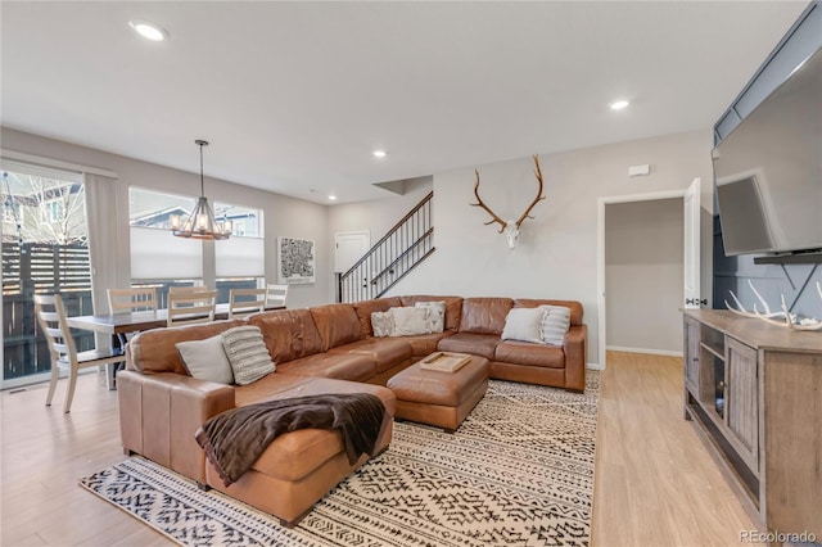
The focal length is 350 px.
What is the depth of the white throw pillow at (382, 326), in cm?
435.9
